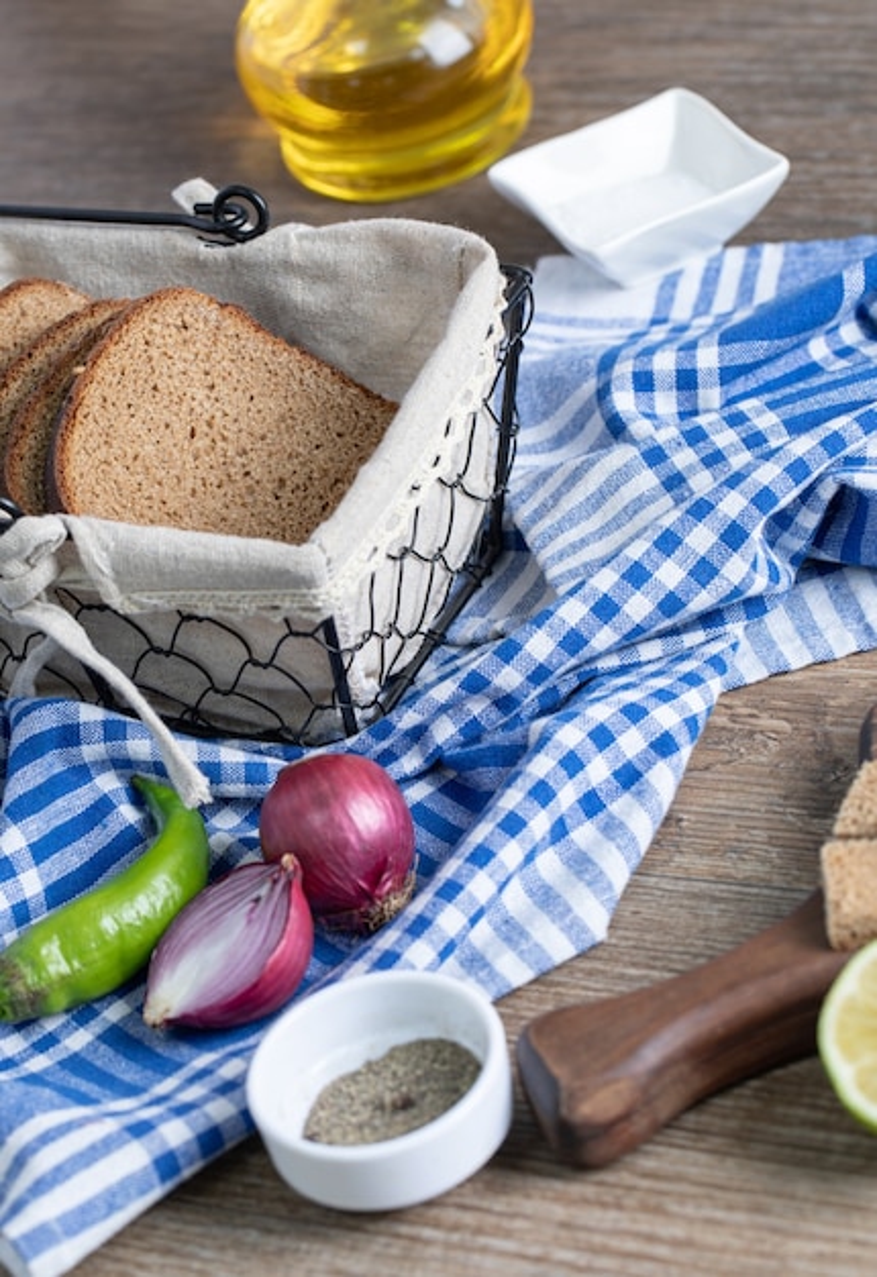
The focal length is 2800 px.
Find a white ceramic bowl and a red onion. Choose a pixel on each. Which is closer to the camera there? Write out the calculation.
White ceramic bowl: at (645, 184), depth ≈ 114.7 cm
Red onion: at (343, 837), depth ≈ 79.9 cm
Depths: 79.9 < 114.7
Closer to the camera: red onion
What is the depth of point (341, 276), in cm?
94.8
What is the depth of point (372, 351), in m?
0.963
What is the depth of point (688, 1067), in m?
0.736
